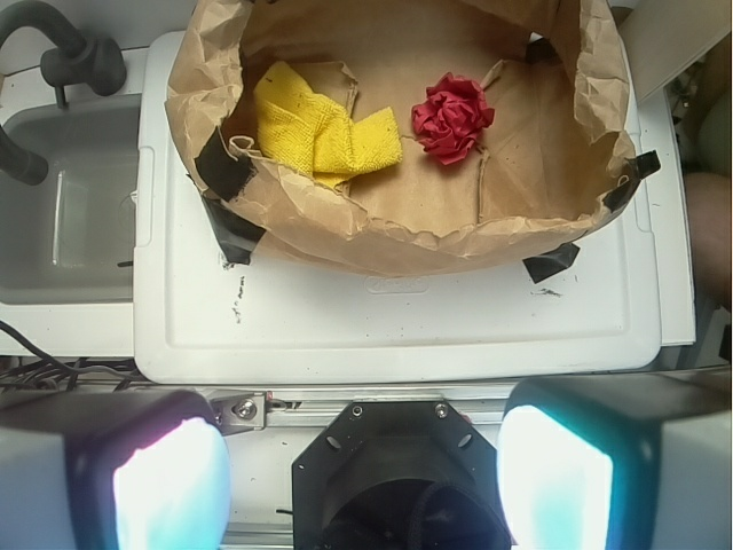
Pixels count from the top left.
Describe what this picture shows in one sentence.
An open brown paper bag holding a yellow cloth and a crumpled red paper ball sits on a white plastic surface beside a grey sink, with parts of a gripper at the bottom of the view.
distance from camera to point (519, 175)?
About 294 millimeters.
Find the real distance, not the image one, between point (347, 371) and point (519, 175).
About 203 millimeters.
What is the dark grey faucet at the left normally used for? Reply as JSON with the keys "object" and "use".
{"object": "faucet", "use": "turning on and directing water into a sink"}
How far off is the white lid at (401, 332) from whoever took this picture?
About 286 millimeters.
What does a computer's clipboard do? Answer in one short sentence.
It temporarily holds copied or cut data so it can be pasted elsewhere.
